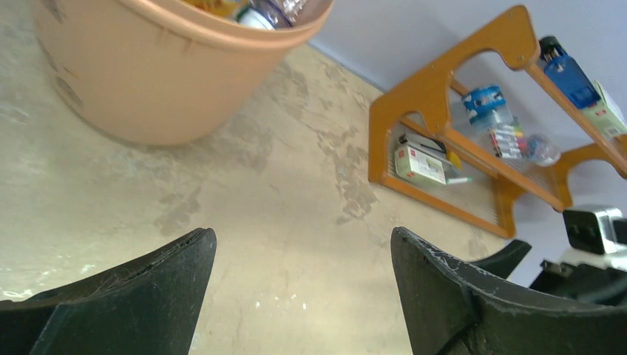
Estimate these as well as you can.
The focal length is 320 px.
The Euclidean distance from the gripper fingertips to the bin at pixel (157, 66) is 17.7cm.
